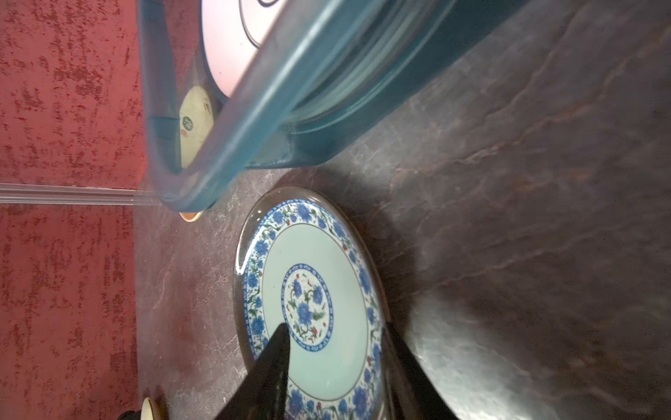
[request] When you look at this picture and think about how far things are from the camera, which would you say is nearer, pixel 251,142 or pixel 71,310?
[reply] pixel 251,142
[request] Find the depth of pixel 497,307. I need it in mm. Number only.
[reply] 92
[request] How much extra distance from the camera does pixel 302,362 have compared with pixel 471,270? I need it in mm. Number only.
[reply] 61
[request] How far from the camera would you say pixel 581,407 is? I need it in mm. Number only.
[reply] 76
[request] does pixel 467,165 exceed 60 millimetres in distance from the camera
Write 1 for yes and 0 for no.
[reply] 1
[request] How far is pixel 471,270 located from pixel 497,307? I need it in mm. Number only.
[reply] 15
